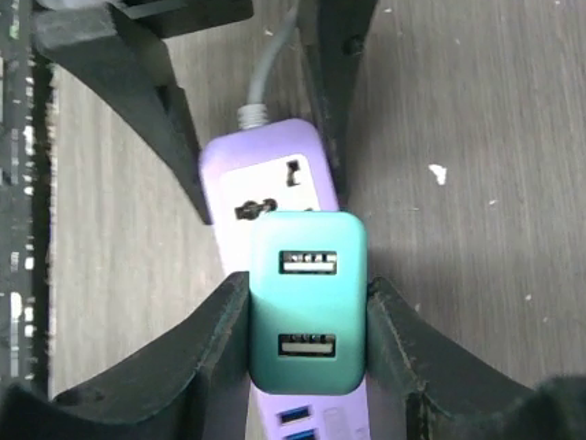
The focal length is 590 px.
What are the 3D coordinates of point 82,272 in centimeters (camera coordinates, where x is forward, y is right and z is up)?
(29.5, -10.3, -2.6)

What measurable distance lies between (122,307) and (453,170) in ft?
0.56

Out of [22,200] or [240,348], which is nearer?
[240,348]

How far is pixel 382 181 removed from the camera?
273mm

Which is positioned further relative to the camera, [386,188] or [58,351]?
[58,351]

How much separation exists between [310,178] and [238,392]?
0.383 ft

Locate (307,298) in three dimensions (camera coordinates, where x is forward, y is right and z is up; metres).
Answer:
(0.127, 0.003, -0.017)

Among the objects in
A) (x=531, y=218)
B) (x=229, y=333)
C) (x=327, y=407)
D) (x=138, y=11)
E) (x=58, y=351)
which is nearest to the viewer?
(x=229, y=333)

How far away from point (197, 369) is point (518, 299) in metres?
0.20

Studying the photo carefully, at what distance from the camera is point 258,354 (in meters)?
0.13

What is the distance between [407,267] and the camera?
0.875ft

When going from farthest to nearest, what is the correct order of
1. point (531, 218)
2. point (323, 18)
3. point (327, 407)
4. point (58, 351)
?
point (58, 351), point (531, 218), point (327, 407), point (323, 18)

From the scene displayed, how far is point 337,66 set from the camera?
202 millimetres

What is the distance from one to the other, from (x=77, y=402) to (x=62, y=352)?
238 millimetres

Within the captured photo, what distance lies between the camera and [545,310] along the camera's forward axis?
0.831ft

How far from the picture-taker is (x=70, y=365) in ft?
0.95

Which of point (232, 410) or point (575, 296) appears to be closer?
point (232, 410)

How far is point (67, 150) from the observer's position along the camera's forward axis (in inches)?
11.94

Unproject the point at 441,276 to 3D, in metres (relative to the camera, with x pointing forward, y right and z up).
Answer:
(0.263, 0.067, -0.025)

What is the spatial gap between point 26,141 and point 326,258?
0.777 ft

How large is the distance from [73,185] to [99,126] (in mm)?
32

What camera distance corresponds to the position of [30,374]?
293mm

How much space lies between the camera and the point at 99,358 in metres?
0.29
